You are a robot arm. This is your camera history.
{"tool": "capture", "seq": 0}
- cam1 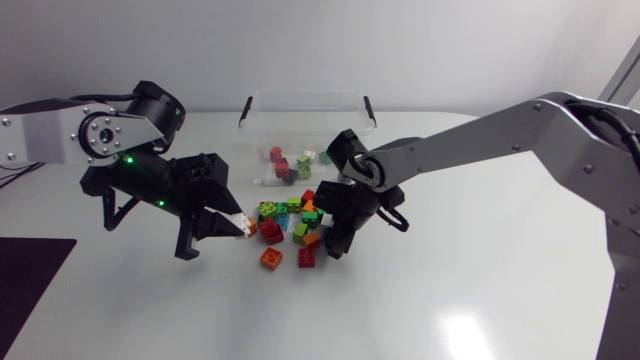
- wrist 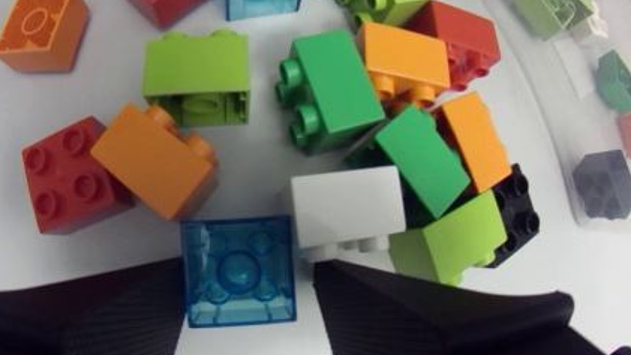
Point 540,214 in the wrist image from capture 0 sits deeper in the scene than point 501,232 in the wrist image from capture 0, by 4.3 centimetres.
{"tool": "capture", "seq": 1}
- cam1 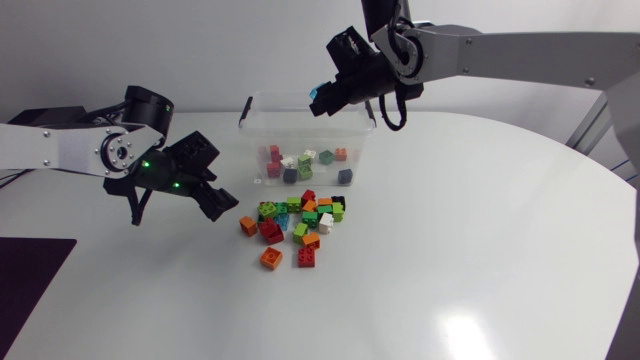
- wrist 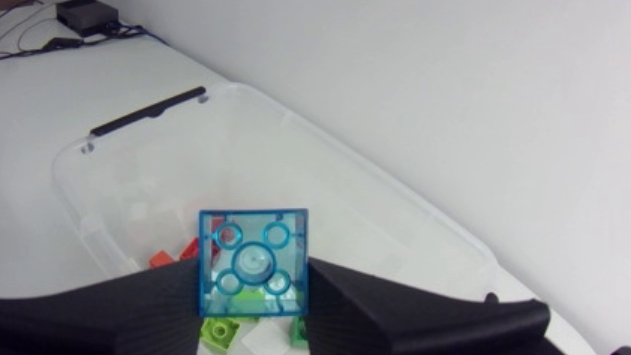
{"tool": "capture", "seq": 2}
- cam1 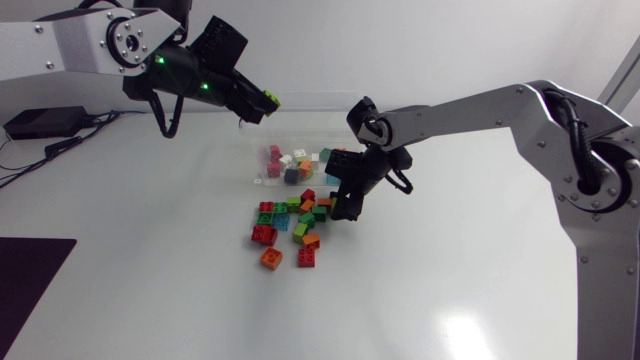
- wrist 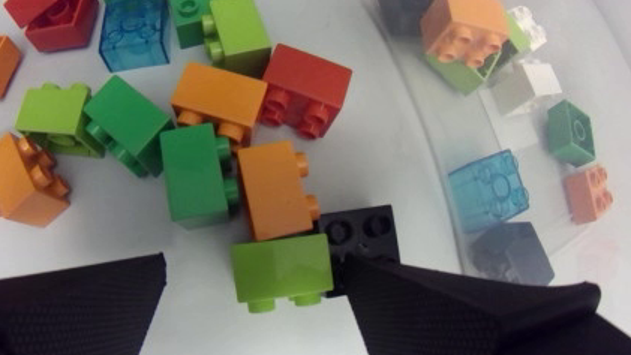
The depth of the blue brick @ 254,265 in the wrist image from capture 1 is 9.1 centimetres.
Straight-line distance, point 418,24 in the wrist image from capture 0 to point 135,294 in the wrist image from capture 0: 13.2 centimetres.
